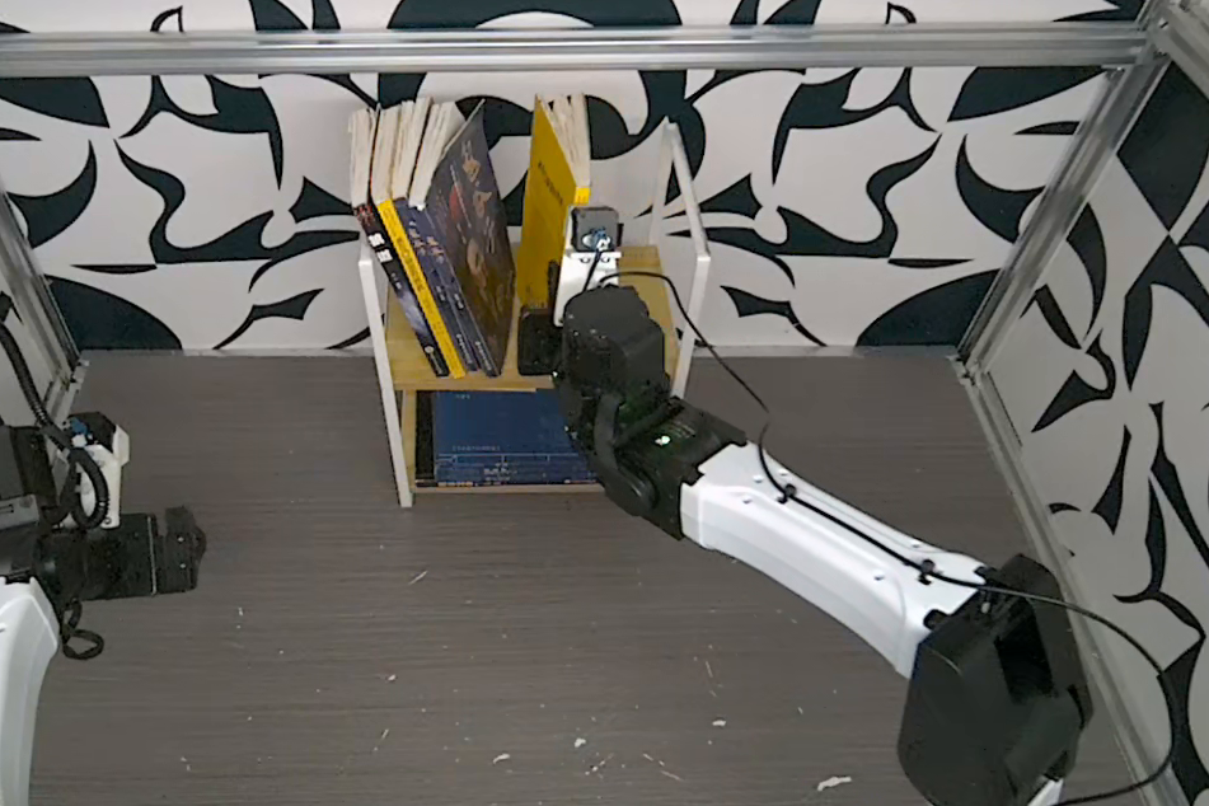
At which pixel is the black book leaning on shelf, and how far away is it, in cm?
(392, 263), 82.5 cm
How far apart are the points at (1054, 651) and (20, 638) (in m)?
0.57
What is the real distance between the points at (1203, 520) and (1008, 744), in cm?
57.0
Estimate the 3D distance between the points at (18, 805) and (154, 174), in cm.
79.9
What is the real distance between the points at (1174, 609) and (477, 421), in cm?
71.7
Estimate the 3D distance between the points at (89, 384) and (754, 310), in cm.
86.2
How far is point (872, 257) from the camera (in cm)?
120.0
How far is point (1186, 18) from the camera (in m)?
0.90
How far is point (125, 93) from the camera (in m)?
1.01
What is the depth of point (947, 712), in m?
0.50
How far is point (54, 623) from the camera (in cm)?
58.7
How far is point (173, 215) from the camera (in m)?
1.13
